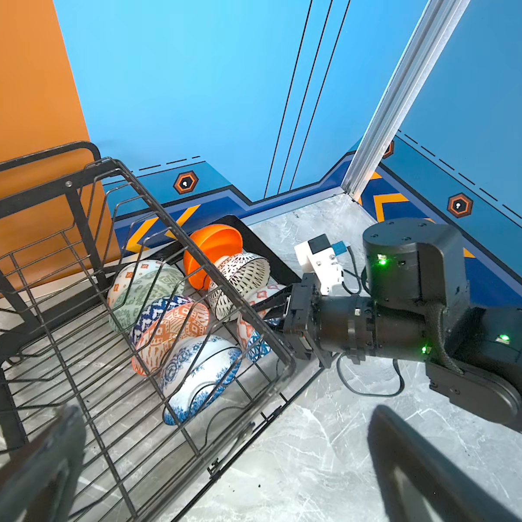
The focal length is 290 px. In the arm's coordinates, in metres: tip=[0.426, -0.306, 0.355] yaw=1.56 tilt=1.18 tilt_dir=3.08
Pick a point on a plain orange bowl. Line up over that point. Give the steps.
Plain orange bowl: at (217, 240)
Going straight down, the gripper lands at: (192, 498)
Gap right in the image ~ 0.016 m
Gap up in the image ~ 0.304 m
Image right, in the arm's axes = (cos(yaw), sin(yaw)) = (cos(1.56), sin(1.56)) = (0.011, 1.000)
Image up, in the arm's axes = (-sin(yaw), cos(yaw)) = (-1.000, 0.011)
Move = gap right * image right + gap up * image up = 0.016 * (0.011, 1.000) + 0.304 * (-1.000, 0.011) = (-0.304, 0.019) m
New position = tip + move = (0.426, -0.306) + (-0.304, 0.019) = (0.122, -0.287) m
Length of the move = sqrt((-0.304)**2 + 0.019**2) = 0.305 m
Already lined up (within 0.02 m)? 0.305 >= 0.02, so no
